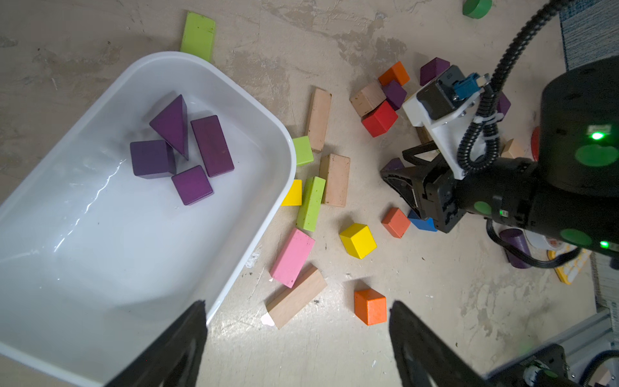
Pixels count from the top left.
In the wrist camera image, the vertical offset of the wedge from the gripper's pointing line is 0.046 metres up.
The horizontal offset in the image from the tool tip to the storage bin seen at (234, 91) is 0.059 metres left.
Relative to the jaws, the side-to-side position of the wedge is 0.121 metres left.
Seen from the wrist camera, the yellow cube is offset from the fingertips by 0.073 metres right.
